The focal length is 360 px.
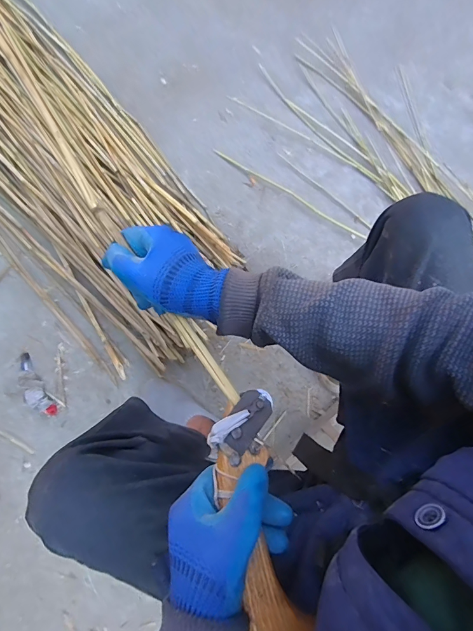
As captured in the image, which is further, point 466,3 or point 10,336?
point 466,3

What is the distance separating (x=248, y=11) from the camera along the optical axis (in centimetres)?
107.7

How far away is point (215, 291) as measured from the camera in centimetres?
32.4

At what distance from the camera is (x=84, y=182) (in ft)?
2.971

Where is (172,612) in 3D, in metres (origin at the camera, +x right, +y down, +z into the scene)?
(-0.046, 0.214, 0.263)

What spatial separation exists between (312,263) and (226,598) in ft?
2.633

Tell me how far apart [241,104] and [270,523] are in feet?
3.363

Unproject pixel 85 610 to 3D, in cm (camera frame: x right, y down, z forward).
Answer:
(-30.9, 60.2, 74.6)

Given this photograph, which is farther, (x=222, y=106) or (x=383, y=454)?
(x=222, y=106)

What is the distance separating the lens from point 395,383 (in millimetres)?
296

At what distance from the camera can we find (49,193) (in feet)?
2.910

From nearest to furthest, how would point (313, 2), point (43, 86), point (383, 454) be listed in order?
point (383, 454), point (43, 86), point (313, 2)

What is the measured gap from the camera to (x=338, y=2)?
3.631 ft

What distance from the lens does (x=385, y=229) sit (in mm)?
480

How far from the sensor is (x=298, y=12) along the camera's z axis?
107.3cm

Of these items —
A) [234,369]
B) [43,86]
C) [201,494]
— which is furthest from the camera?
[43,86]

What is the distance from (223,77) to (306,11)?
323 millimetres

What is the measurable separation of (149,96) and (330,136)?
1.698 feet

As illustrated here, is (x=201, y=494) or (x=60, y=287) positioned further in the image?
(x=60, y=287)

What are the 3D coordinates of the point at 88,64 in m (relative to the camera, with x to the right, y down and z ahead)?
(-0.419, -0.711, 1.034)

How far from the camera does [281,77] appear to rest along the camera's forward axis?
1038mm

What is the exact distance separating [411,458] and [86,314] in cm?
75.8

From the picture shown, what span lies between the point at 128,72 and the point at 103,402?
915 millimetres
